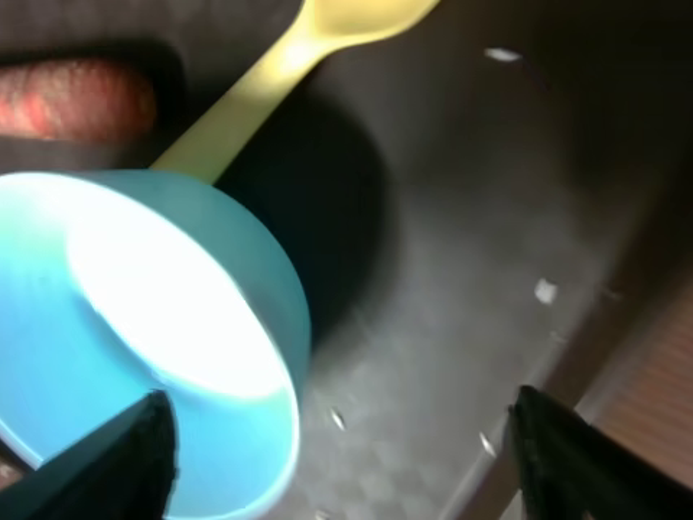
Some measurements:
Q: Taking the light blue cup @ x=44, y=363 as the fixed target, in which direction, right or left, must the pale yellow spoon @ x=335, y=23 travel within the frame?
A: Left.
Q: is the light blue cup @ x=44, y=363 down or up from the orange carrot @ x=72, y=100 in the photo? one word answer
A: Down.
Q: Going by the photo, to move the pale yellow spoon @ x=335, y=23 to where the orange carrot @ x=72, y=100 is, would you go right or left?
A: Left.
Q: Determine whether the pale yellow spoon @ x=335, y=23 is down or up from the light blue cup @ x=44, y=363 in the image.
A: Up.
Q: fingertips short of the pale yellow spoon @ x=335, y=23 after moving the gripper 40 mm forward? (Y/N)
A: Y.
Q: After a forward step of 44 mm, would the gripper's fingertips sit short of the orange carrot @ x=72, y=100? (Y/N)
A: Y.
